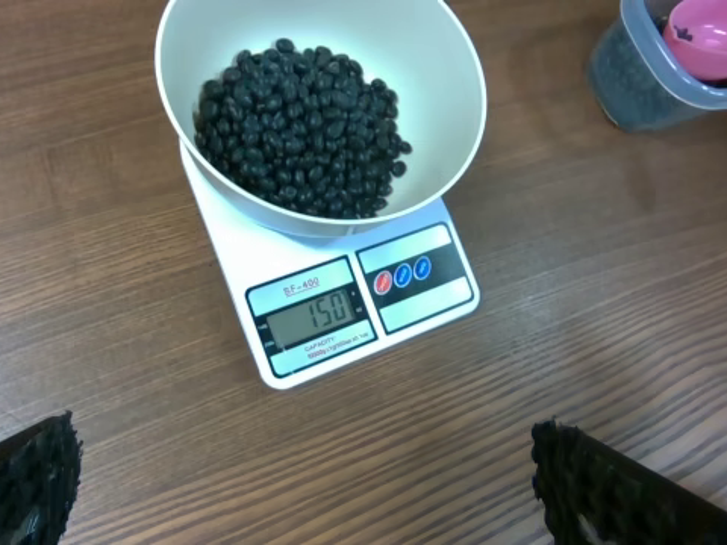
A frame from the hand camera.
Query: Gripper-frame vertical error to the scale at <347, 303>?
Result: 76 mm down
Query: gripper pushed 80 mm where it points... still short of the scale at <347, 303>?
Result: yes
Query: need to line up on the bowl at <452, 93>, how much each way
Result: 77 mm right, then 42 mm up
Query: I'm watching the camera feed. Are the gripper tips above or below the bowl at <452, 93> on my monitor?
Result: below
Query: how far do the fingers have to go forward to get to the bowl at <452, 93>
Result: 226 mm
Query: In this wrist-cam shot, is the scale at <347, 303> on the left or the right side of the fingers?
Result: right
